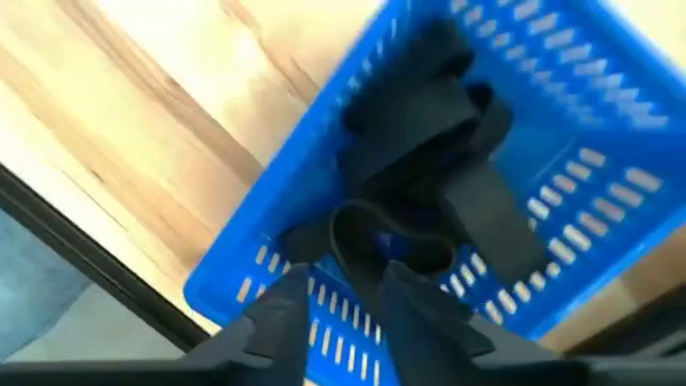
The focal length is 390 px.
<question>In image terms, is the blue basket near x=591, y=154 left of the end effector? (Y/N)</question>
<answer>N</answer>
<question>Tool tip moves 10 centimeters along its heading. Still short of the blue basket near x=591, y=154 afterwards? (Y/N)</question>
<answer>N</answer>
